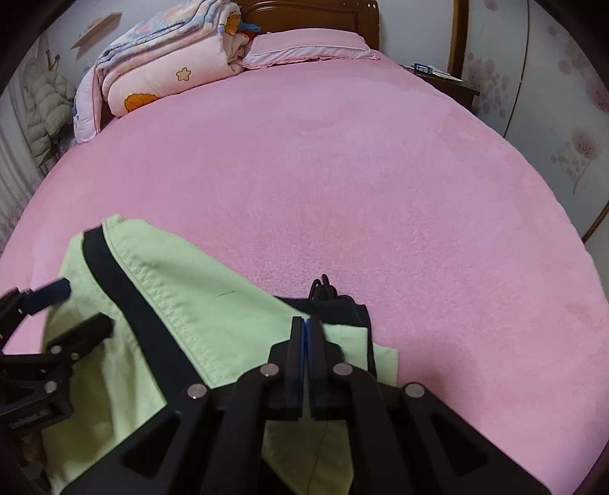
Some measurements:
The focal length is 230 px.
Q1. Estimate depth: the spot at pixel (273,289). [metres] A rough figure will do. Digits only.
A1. 0.17

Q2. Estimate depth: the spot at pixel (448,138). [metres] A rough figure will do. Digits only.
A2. 0.29

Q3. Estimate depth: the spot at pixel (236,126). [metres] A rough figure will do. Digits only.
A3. 0.34

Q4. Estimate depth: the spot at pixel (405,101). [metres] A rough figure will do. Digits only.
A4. 0.39

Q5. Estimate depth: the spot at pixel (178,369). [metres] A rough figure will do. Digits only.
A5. 0.12

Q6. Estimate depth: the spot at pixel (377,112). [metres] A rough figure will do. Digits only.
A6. 0.35

